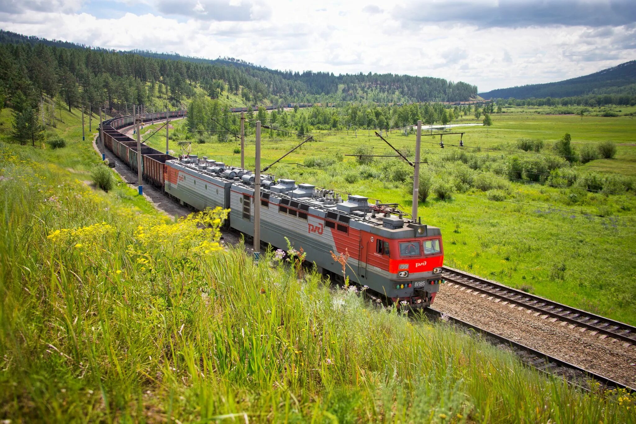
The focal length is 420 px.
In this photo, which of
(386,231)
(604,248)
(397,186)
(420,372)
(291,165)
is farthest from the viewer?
(291,165)

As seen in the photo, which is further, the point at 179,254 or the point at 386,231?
the point at 386,231

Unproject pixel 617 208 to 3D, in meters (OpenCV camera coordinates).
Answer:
(25.47, -0.28, 35.34)

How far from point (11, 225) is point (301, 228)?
13481 mm

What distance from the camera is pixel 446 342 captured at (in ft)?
23.7

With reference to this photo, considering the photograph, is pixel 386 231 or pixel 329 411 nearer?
pixel 329 411

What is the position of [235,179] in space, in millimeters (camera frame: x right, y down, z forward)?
(-4977, -1940, 25094)

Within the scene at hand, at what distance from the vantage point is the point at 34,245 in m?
5.69

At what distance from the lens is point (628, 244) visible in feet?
85.3

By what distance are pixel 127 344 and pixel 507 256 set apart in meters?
23.4

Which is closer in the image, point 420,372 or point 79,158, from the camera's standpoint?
point 420,372

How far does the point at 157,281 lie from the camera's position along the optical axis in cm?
572

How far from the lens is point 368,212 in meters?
16.8

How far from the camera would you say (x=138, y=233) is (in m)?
8.12

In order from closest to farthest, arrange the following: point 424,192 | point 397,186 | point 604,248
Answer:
point 604,248
point 424,192
point 397,186

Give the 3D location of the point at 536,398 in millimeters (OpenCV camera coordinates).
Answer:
(2846, 2436, 5422)

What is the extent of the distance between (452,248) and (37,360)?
2443cm

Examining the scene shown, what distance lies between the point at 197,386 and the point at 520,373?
552 centimetres

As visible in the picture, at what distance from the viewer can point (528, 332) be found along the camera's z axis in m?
14.6

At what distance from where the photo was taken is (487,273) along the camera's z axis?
69.5 ft

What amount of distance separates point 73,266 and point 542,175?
160ft

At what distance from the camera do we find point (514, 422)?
4461mm

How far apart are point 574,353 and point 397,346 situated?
34.7ft
